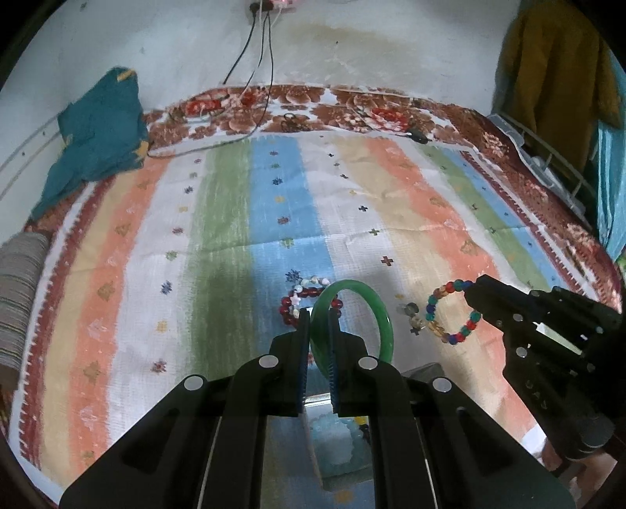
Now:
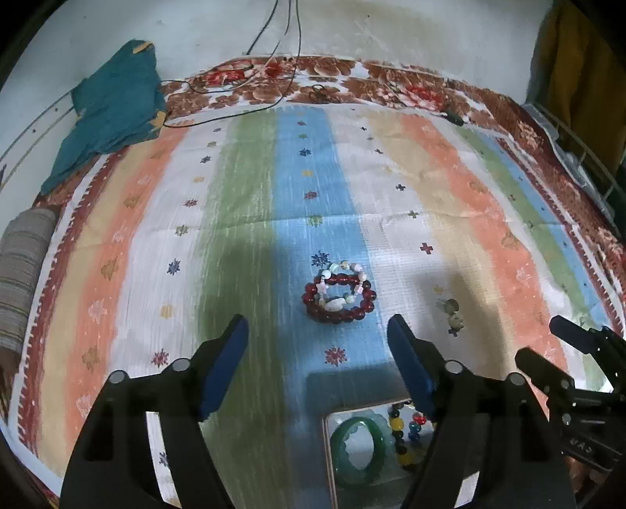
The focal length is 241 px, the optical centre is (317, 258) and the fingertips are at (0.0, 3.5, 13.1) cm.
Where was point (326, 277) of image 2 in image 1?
[299, 291]
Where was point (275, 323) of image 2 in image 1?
[256, 332]
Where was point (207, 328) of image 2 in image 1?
[200, 339]
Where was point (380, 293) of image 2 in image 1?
[346, 302]
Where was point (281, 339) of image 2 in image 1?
[262, 345]
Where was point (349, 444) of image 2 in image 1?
[329, 436]
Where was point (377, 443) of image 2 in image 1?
[352, 435]
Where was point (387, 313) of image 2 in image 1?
[352, 318]
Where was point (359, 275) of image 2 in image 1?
[327, 288]
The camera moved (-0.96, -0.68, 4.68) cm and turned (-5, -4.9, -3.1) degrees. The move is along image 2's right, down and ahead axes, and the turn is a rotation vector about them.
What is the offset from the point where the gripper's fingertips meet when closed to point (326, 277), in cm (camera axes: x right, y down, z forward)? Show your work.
Match in image 1: (299, 291)
Lens distortion: small
With the camera's turn undone = (299, 291) rotated by (5, 4.9, 3.1) degrees = (319, 269)
Disparity in y = 269 − 277 = -8 px, too small to triangulate
Depth by eye ≈ 27.3 cm
Right of the camera = (x − centre x) × depth ÷ focal length = (326 − 317) × 27.3 ÷ 241 = 1.0 cm
Down from the camera = (y − centre y) × depth ÷ focal length = (277 − 258) × 27.3 ÷ 241 = 2.2 cm
Offset = (right, down, depth) − fingertips = (1.0, 2.2, 27.3) − (0.0, 3.5, 13.1) = (1.0, -1.3, 14.2) cm
If I closed now, would that point be between the fingertips? no
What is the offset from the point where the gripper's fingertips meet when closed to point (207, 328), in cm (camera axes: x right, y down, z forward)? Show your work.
Match in image 1: (200, 339)
Lens distortion: too large to triangulate
Depth by eye ≈ 23.3 cm
Right of the camera ≈ -11.8 cm
Down from the camera ≈ 7.5 cm
Offset = (right, down, depth) − fingertips = (-11.8, 7.5, 23.3) − (0.0, 3.5, 13.1) = (-11.8, 4.0, 10.2) cm
If I closed now, would that point be between the fingertips? no
